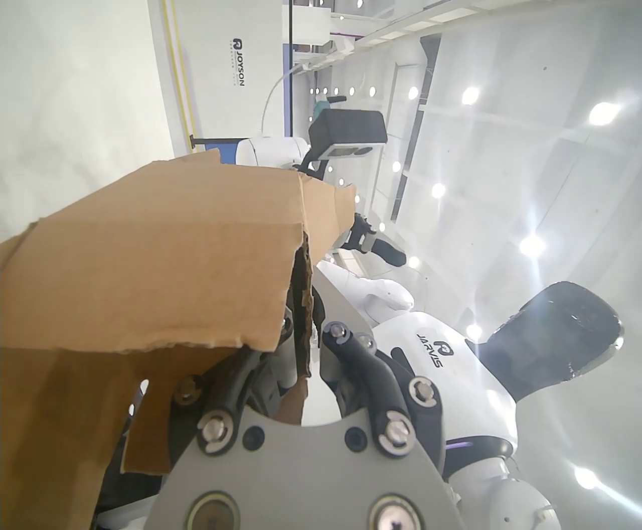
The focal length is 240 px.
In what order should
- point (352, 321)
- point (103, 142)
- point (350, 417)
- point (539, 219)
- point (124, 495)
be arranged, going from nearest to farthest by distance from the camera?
point (350, 417)
point (352, 321)
point (103, 142)
point (124, 495)
point (539, 219)

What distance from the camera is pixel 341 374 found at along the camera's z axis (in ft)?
0.27

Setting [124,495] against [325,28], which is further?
[325,28]

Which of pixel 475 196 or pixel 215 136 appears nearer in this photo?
pixel 215 136

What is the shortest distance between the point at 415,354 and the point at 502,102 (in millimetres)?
4636

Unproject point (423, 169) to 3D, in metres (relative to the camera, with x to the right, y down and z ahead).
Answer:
(2.350, -2.013, 4.753)

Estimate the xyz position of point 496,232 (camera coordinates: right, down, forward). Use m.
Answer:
(2.923, -0.573, 3.578)

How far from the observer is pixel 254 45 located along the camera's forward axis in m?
2.24

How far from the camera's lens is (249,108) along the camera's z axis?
256.7 cm

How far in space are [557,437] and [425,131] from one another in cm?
518.1

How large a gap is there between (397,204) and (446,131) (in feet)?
5.54

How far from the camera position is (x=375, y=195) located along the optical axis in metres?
6.22

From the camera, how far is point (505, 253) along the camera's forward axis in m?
3.47

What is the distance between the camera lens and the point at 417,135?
4783mm

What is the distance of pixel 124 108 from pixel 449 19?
5.54 m

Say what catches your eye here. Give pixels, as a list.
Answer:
- carton [303, 300]

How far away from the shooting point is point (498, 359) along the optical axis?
18.92 inches

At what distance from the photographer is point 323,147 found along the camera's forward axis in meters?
0.21
